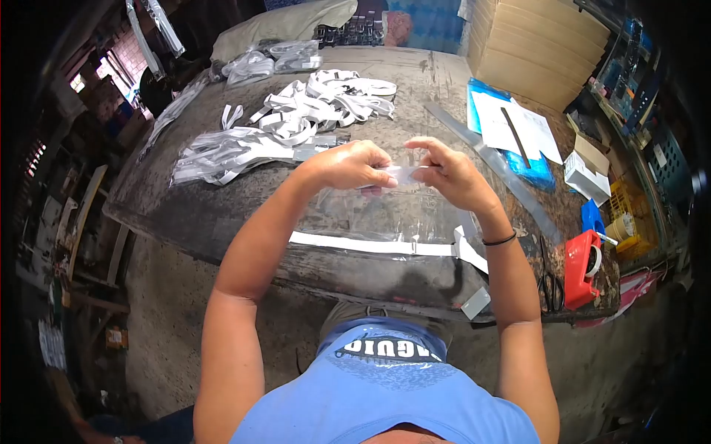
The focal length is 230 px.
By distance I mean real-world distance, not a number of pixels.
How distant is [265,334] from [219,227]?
889mm

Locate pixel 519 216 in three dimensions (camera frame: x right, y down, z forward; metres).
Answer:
(0.453, -0.027, 0.519)

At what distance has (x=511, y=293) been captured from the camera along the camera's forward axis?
275mm

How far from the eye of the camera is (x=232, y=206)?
0.588m

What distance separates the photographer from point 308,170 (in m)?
0.270

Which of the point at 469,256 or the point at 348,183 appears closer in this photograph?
the point at 348,183

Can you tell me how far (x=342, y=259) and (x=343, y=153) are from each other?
0.941ft

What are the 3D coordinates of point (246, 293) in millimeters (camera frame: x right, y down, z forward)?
(-150, 91, 271)

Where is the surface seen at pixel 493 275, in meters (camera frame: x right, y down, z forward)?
(0.216, 0.078, 0.309)

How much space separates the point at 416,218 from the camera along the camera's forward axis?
542mm

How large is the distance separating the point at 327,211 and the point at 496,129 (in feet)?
2.055

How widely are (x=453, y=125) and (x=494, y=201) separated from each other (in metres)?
0.513

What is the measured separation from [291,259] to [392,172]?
32.4 centimetres

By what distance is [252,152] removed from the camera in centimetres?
59.1

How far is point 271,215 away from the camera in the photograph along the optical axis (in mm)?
271

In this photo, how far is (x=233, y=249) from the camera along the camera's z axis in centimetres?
26.6

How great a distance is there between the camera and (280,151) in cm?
60.3

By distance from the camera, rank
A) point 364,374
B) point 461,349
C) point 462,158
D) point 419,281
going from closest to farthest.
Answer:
point 364,374 → point 462,158 → point 419,281 → point 461,349

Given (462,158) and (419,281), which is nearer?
(462,158)

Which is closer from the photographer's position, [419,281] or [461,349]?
[419,281]

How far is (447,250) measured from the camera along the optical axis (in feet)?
1.626

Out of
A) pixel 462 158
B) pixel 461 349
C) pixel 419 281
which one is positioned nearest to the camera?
pixel 462 158

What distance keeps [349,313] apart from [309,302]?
69.7cm
